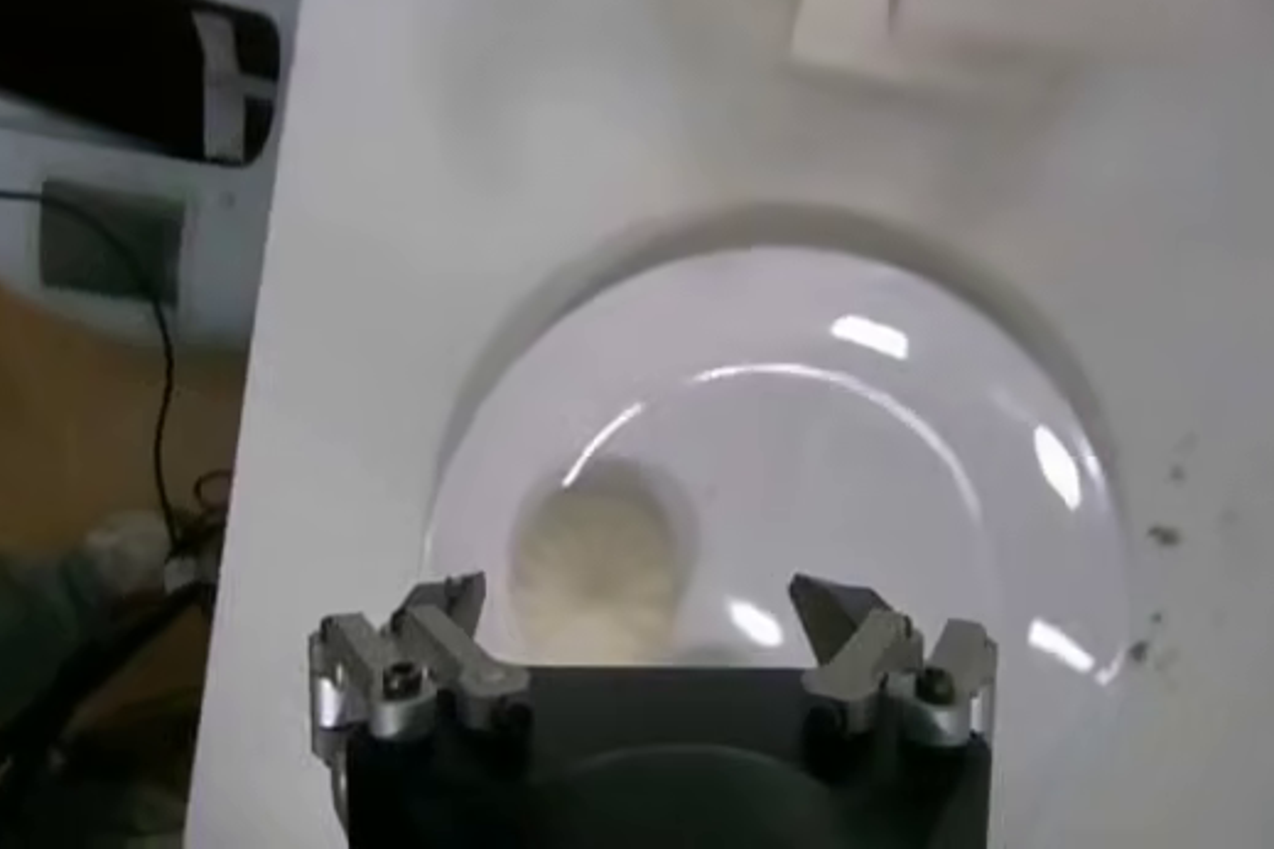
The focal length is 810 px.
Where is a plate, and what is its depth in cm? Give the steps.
Pixel: (853, 435)
Edges: (497, 384), (1130, 624)
Apparent size = √((1130 − 497)² + (624 − 384)²) = 677 px
Real size ≈ 30.5 cm
Depth = focal length × real size ÷ apparent size = 810 × 30.5 ÷ 677 = 36.5 cm
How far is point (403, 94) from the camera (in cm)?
38.1
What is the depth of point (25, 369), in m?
1.16
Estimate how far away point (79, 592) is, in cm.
104.5
